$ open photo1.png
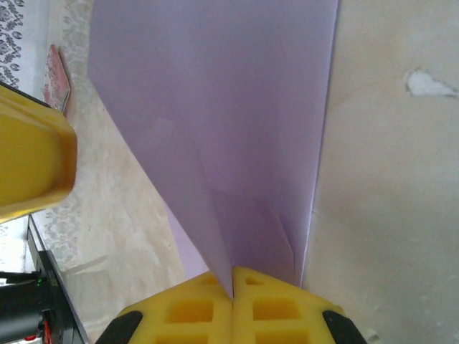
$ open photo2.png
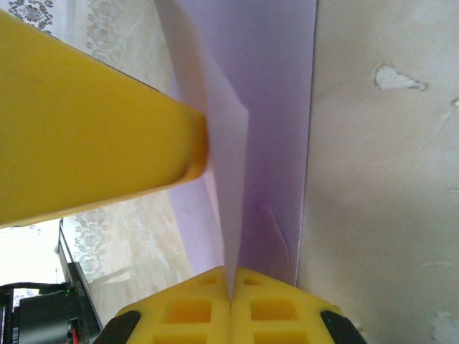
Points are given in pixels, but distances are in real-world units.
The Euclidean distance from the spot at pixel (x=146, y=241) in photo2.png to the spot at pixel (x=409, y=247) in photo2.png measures 6 inches.
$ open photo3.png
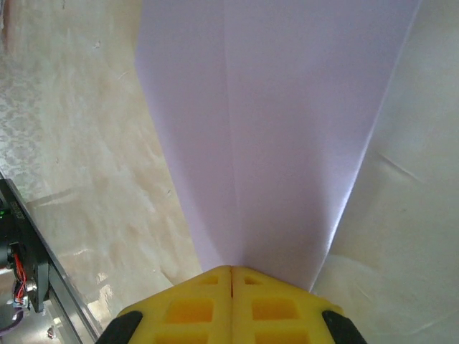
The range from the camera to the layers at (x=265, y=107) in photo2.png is 4 inches.
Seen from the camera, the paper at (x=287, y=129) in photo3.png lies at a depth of 3 inches.
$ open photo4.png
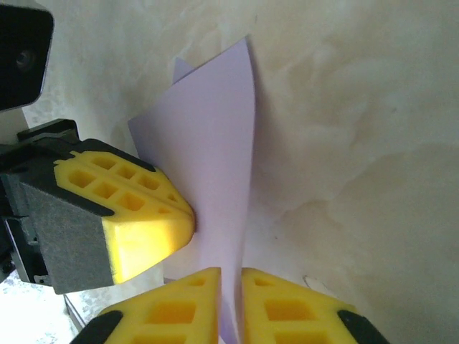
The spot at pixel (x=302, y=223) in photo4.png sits 4 inches from the camera.
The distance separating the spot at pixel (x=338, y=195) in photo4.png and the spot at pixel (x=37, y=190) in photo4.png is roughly 4 inches.
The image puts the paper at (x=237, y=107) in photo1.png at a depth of 4 inches.
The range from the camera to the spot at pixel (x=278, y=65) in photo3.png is 3 inches.
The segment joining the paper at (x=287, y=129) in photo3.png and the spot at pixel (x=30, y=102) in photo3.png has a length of 11 inches.
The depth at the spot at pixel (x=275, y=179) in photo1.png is 4 inches.
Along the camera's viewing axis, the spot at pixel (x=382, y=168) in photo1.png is 3 inches out.
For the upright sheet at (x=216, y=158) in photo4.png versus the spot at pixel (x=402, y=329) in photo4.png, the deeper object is the upright sheet at (x=216, y=158) in photo4.png.
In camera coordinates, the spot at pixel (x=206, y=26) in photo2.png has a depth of 5 inches.
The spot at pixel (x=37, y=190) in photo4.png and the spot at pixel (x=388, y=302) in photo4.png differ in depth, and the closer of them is the spot at pixel (x=388, y=302) in photo4.png.
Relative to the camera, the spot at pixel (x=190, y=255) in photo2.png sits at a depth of 5 inches.
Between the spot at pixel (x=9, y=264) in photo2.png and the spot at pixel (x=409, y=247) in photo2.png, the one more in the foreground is the spot at pixel (x=409, y=247) in photo2.png.
